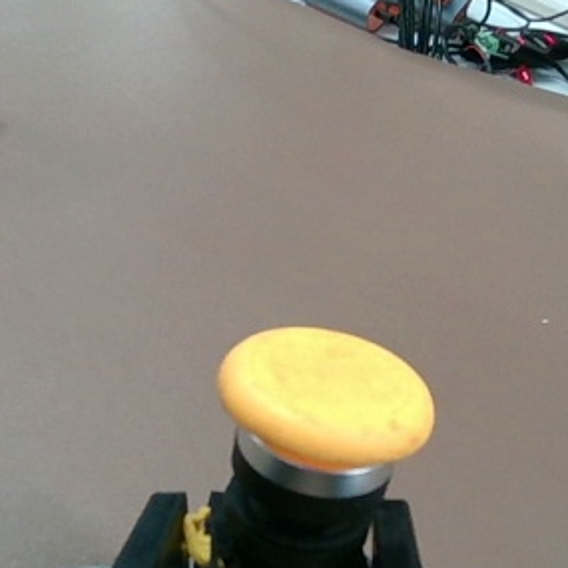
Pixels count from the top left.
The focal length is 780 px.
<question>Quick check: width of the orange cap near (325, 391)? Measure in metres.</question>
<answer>0.037 metres.</answer>
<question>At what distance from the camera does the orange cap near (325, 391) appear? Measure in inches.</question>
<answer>5.0 inches.</answer>
